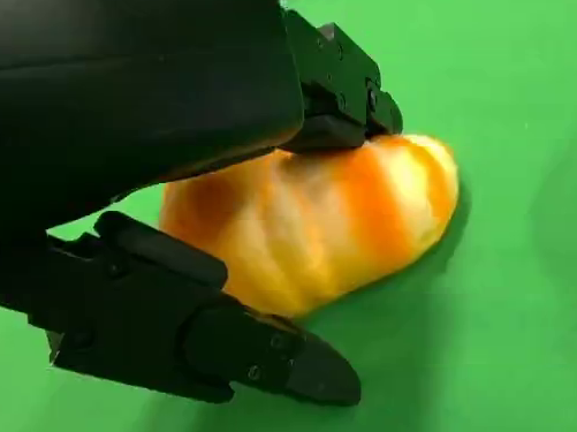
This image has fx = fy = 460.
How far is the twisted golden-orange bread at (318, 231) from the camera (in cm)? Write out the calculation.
Actual span ≈ 4.2 cm
Edges: (296, 155), (338, 296)
Apparent span = √((338 - 296)² + (296 - 155)²) = 147 px
Depth = focal length × actual span / apparent span = 460 × 4.2 / 147 = 13.1 cm
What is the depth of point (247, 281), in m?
0.126
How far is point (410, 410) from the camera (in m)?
0.112
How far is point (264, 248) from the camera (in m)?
0.124
